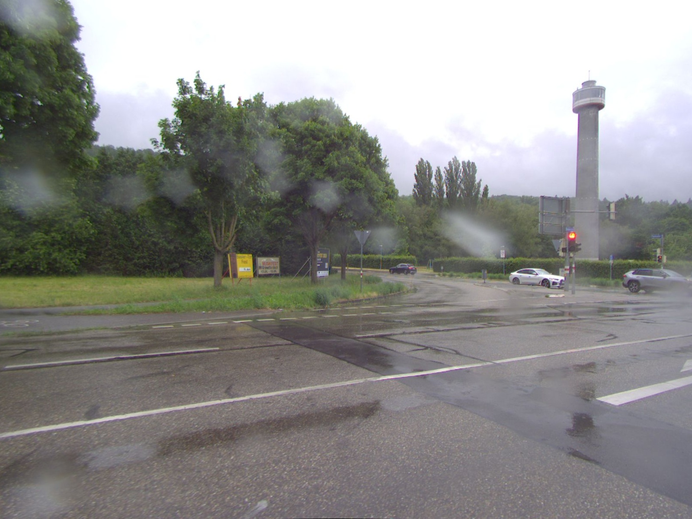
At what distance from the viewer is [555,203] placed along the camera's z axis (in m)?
29.1

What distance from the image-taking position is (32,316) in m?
10.5

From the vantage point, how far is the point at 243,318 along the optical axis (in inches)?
571

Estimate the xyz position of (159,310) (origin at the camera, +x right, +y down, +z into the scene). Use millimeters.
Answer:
(-5534, 1457, 12527)

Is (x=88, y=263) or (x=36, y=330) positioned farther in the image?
(x=88, y=263)

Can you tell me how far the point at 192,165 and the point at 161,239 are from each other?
1063 inches

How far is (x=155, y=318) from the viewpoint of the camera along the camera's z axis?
1147 cm

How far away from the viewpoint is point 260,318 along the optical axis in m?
14.7

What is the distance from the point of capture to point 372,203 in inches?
1079

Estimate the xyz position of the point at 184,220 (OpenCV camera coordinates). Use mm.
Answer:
(-7080, -1657, 18642)

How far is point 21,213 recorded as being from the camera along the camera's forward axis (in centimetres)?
3501

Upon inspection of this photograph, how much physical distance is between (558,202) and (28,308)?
96.9 ft

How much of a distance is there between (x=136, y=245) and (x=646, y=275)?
4381 centimetres

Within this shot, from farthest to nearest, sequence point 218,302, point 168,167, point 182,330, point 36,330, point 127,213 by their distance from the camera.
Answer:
point 127,213
point 168,167
point 218,302
point 182,330
point 36,330

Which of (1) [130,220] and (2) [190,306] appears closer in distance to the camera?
(2) [190,306]

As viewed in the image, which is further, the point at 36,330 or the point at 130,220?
the point at 130,220

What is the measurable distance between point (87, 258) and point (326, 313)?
3151 cm

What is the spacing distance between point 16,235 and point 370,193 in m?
30.7

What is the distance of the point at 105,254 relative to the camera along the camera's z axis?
38.6 metres

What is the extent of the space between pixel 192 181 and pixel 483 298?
13.6 m

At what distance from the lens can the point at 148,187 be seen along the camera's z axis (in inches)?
701

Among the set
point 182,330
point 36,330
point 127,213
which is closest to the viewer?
point 36,330

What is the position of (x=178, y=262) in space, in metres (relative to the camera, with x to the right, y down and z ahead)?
(-16.99, 0.30, 43.02)
